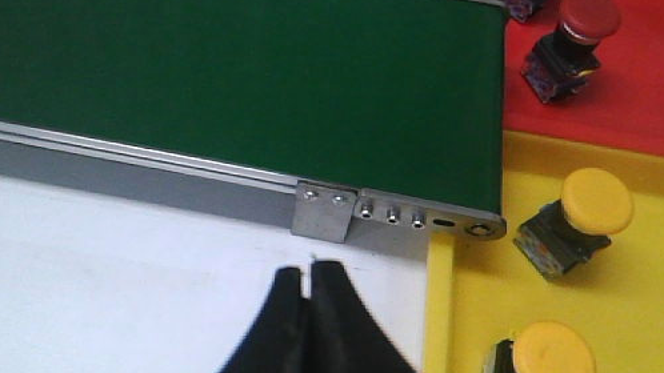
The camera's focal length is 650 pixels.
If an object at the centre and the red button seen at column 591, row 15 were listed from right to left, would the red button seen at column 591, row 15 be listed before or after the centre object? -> before
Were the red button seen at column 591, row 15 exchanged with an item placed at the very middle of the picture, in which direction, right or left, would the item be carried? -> right
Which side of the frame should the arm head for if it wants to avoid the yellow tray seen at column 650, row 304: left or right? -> left
